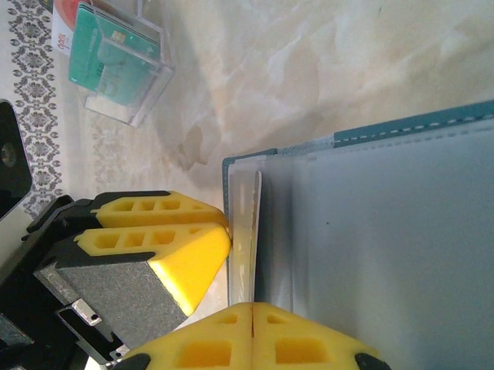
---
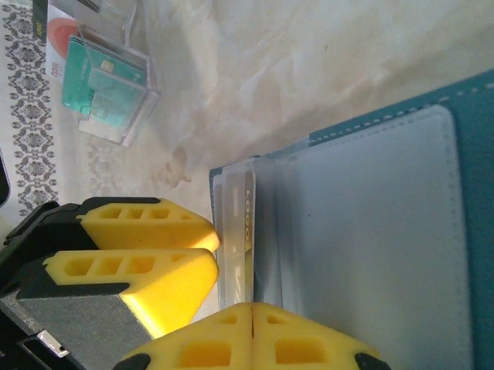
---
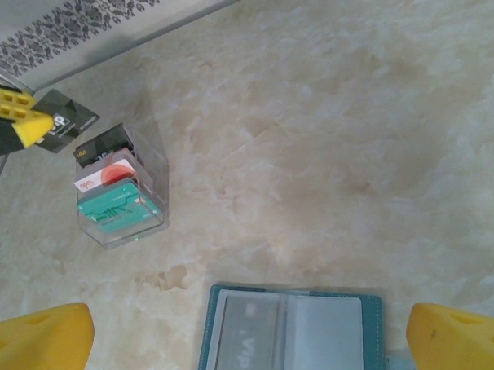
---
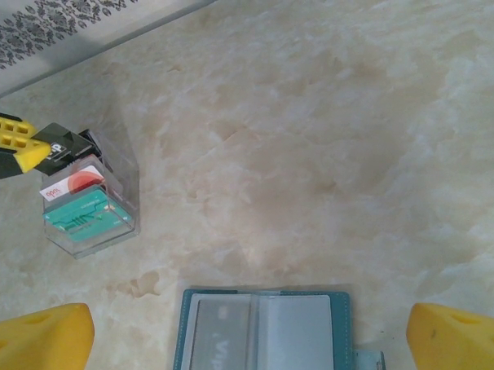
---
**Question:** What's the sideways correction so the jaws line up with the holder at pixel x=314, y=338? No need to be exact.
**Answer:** Right: 5 cm

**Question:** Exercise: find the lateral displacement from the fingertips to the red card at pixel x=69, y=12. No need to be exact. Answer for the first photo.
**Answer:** Left: 13 cm

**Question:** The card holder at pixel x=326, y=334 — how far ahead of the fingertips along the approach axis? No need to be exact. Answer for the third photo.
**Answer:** 11 cm

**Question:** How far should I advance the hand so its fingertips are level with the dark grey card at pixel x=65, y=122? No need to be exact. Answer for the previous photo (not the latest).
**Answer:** 28 cm

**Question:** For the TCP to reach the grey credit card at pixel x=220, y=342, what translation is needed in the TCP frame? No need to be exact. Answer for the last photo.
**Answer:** Left: 2 cm, then down: 16 cm, then forward: 12 cm

